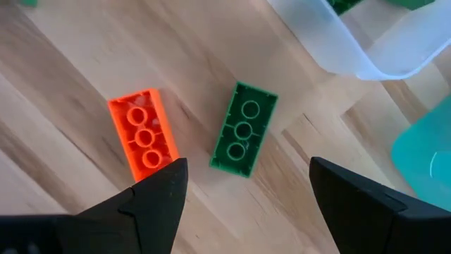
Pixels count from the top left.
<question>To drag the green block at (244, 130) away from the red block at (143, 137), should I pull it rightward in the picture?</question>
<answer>yes</answer>
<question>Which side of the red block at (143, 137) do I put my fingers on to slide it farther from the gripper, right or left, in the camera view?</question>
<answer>right</answer>
